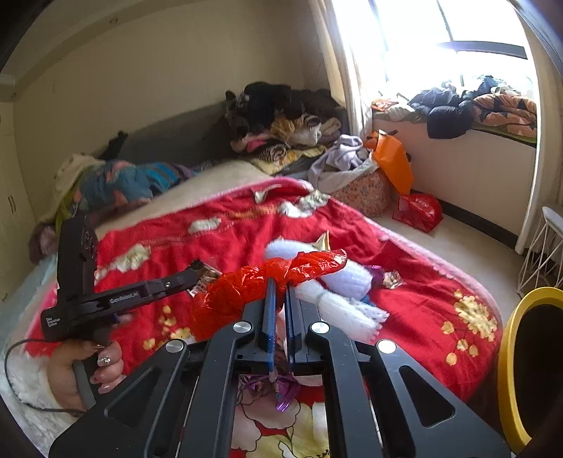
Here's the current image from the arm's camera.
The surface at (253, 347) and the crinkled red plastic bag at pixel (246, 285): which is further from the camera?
crinkled red plastic bag at pixel (246, 285)
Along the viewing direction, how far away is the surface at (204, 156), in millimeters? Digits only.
1957
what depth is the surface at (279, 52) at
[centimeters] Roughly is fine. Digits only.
198
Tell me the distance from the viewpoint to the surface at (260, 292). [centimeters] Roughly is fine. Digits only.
13
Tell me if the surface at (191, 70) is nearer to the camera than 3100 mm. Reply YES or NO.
YES
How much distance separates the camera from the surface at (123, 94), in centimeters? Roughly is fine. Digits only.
155
